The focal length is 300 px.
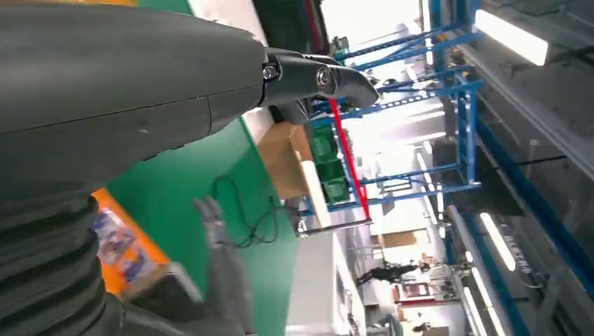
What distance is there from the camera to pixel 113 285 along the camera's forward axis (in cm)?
33.8

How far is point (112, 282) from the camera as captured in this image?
0.34 meters
